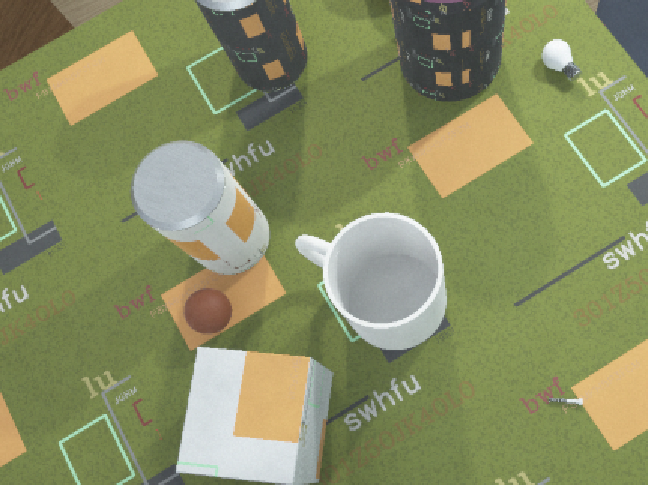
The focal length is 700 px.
The ball located at (208, 311) and the can located at (248, 11) are 22.7 centimetres apart.
From the look of it, the can located at (248, 11) is 53.8 centimetres from the camera.
As the crow flies, point (375, 317) to point (543, 83) is 25.1 centimetres.
From point (57, 434) to point (127, 135) it is 26.4 centimetres.
